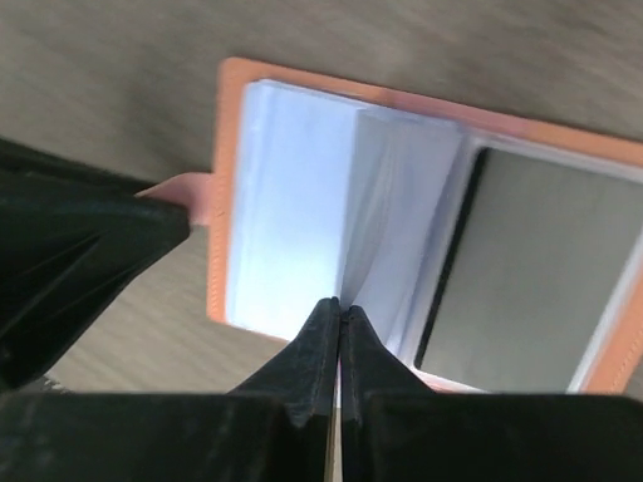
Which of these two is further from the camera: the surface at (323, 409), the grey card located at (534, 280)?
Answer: the grey card located at (534, 280)
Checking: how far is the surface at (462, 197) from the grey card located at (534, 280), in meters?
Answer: 0.038 meters
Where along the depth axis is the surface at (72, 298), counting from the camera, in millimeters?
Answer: 156 millimeters
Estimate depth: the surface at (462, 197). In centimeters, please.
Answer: 16.1 centimeters
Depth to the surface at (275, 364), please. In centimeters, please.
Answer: 9.5 centimeters
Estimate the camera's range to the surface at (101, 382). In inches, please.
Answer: 9.9 inches
